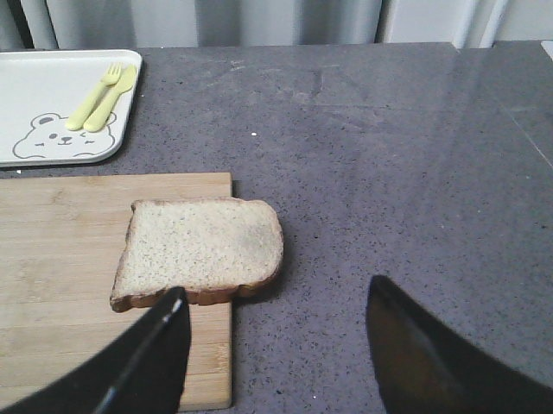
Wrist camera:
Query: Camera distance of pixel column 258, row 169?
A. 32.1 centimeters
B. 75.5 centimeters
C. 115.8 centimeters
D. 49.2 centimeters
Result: D.
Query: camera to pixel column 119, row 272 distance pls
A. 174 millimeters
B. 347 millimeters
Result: B.
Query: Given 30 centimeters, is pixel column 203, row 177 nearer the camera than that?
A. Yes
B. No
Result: B.
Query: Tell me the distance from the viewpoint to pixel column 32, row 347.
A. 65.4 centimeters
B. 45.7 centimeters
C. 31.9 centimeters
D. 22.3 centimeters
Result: C.
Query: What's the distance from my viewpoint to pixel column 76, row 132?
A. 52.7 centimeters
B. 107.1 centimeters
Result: A.
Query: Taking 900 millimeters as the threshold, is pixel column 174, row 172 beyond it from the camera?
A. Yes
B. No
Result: B.
